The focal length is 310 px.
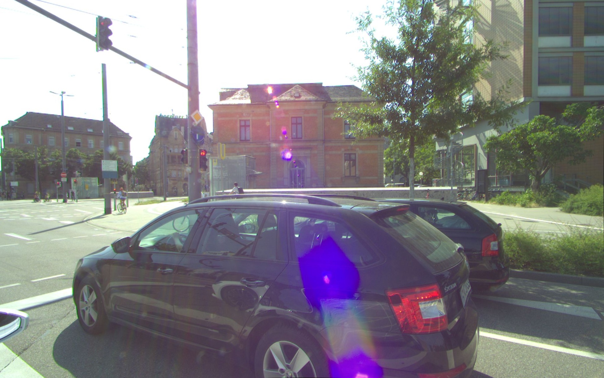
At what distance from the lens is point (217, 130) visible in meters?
36.5

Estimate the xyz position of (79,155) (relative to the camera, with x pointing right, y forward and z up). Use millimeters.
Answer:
(-51089, 70753, 8738)

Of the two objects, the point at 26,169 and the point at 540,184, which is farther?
the point at 26,169

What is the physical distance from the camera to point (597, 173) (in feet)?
71.9

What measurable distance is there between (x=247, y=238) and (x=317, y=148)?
104ft

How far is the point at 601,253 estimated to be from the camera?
5.48m

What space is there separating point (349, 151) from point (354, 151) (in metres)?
0.45

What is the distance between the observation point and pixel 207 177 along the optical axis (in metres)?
24.1

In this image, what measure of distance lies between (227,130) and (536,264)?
3439 cm

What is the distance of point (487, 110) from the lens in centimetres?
653

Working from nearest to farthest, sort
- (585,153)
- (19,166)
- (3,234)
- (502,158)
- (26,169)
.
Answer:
(3,234) → (585,153) → (502,158) → (26,169) → (19,166)

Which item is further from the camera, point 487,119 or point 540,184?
point 540,184

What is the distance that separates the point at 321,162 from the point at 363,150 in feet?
16.9

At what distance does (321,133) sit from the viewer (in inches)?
1388

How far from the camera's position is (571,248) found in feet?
18.6

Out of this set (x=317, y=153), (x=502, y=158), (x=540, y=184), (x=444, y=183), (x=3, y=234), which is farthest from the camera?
(x=444, y=183)

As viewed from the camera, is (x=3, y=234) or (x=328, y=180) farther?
(x=328, y=180)

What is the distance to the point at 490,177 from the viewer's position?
28.4 metres

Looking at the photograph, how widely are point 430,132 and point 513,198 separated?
2049 centimetres

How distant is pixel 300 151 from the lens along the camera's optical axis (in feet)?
116

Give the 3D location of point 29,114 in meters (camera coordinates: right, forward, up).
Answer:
(-65.00, 73.62, 18.46)

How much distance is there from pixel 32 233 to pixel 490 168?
109 feet

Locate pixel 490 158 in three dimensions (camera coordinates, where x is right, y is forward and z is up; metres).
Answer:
(17.61, 28.91, 3.24)
